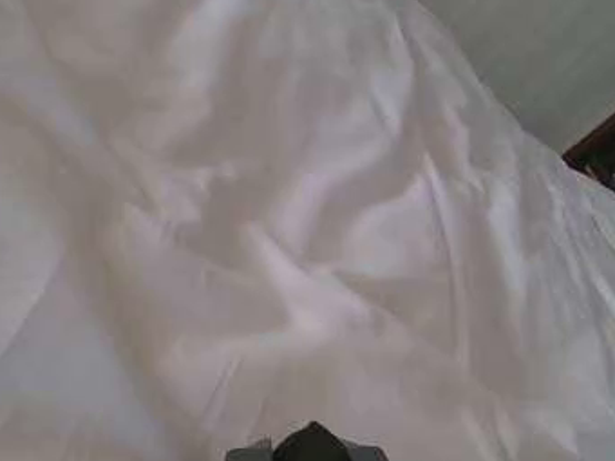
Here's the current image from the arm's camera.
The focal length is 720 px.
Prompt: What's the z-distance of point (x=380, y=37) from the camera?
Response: Looks like 790 millimeters.

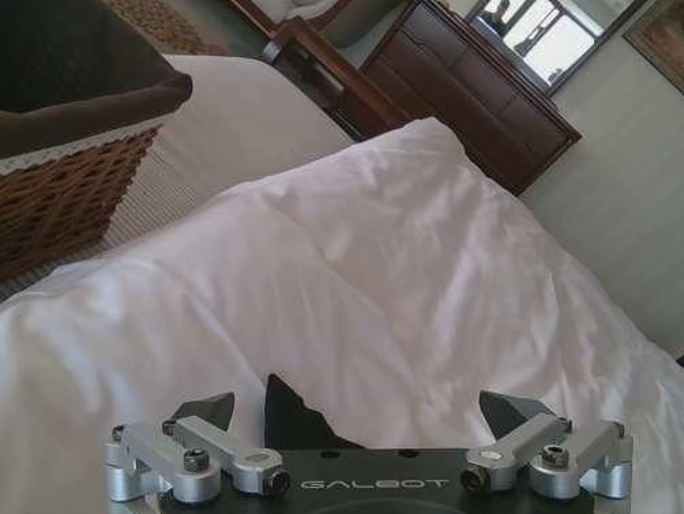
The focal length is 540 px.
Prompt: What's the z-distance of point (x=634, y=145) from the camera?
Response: Looks like 3220 millimeters.

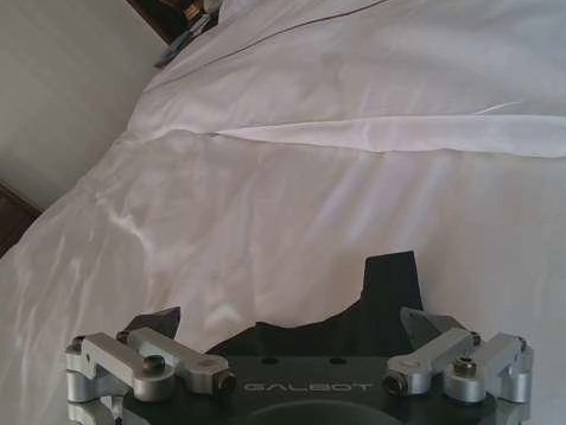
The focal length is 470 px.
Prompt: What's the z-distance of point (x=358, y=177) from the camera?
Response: Looks like 461 millimeters.

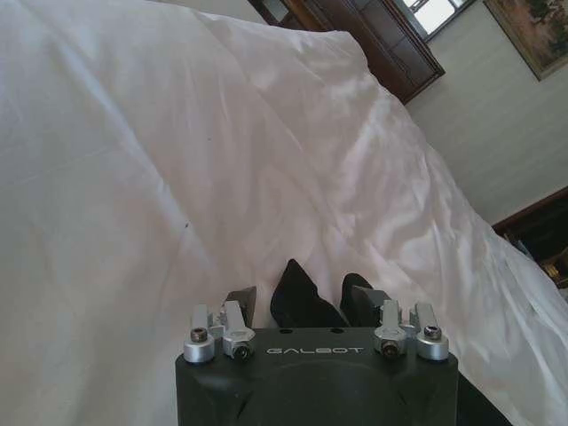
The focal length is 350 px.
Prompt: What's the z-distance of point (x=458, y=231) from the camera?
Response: Looks like 804 millimeters.

